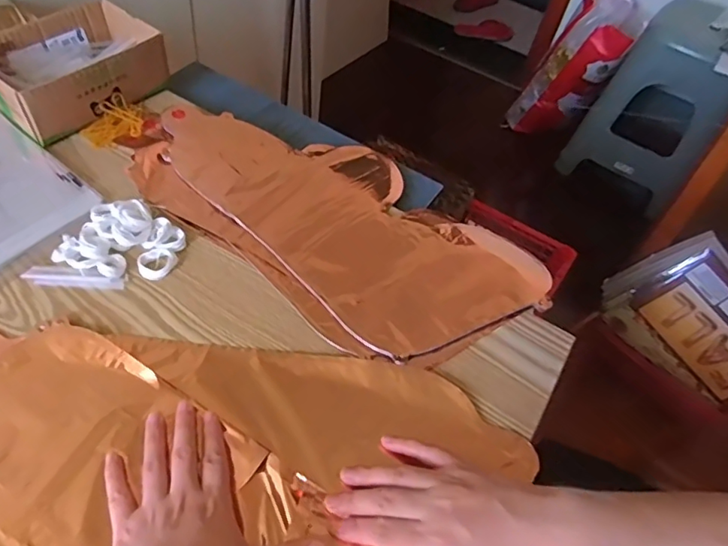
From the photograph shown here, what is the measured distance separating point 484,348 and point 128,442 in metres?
0.31

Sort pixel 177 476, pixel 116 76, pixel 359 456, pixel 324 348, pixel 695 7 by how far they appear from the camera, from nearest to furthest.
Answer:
1. pixel 177 476
2. pixel 359 456
3. pixel 324 348
4. pixel 116 76
5. pixel 695 7

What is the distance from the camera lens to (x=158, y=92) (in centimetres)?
65.4

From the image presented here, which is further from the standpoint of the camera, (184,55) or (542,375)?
(184,55)

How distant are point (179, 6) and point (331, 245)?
0.73 metres

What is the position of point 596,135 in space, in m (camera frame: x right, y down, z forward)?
(0.815, -0.489, 1.950)

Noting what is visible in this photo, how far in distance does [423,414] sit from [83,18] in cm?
63.2

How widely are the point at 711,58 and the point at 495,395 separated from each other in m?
1.53

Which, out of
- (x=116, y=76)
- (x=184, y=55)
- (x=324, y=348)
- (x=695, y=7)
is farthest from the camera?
(x=695, y=7)

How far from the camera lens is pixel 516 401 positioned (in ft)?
1.53

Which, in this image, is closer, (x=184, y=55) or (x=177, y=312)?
(x=177, y=312)

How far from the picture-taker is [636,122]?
1.85 meters

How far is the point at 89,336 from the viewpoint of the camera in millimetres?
442

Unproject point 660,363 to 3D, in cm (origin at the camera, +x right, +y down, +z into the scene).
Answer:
(44.8, 13.8, 86.1)

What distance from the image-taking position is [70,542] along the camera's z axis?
0.36 m

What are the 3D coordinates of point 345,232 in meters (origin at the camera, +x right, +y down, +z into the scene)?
(-0.020, -0.041, 0.544)

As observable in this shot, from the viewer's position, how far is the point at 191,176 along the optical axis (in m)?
0.57

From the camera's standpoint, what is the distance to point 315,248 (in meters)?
0.53

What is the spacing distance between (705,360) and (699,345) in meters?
0.03

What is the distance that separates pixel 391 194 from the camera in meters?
0.61

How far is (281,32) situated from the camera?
119.0cm

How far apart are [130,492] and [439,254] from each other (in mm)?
345

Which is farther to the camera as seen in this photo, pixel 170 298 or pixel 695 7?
pixel 695 7
